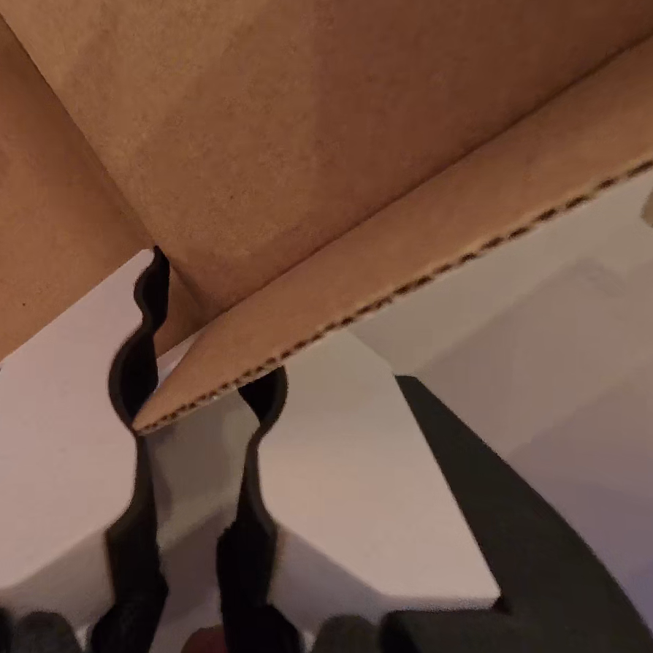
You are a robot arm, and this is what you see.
is the surface at (318, 551) closer than 0.1 m to the camera
Yes
Range to the surface at (134, 510)?
0.069 m
How far back from the lens is the surface at (284, 41)?
0.093 m
From where this photo was taken, how far away is the surface at (391, 171)?
0.095 m
Determine whether the surface at (618, 646) is positioned at a distance of less than 0.04 m from the camera.
No
Please tell me the depth of the surface at (459, 570) as seen from the camera.
0.072 m
does the camera sit more than 0.05 m from the surface at (589, 55)
Yes
What is the direct line distance between the surface at (318, 551) and the surface at (391, 171)?
0.057 m
